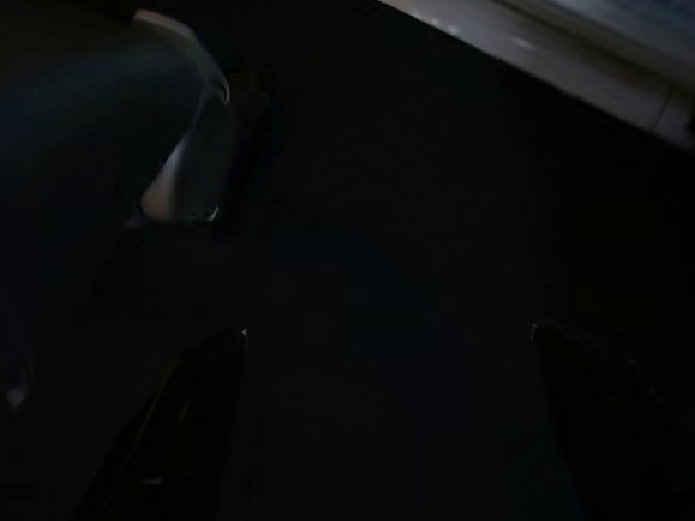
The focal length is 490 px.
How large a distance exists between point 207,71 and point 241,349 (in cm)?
23.5

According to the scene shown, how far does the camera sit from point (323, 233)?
1.945 feet

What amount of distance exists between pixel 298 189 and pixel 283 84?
0.13 metres

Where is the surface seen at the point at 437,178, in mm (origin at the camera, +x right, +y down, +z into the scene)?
(115, -105, 614)

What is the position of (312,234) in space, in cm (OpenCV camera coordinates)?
(-4.3, -3.2, 59.1)

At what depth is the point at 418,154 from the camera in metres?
0.62

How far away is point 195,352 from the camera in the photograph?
0.290 ft

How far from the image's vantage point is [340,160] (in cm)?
60.4

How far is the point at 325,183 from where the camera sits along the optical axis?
59.9 centimetres

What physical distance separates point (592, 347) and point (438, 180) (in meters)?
0.54

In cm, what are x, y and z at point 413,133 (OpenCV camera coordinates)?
(8.5, -16.3, 61.8)

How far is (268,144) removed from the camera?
23.04 inches

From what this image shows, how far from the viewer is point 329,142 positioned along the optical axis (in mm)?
603

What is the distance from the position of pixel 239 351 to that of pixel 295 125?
0.53 m

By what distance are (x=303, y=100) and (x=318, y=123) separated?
3.4cm

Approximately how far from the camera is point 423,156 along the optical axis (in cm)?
61.6

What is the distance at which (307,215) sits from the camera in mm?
592
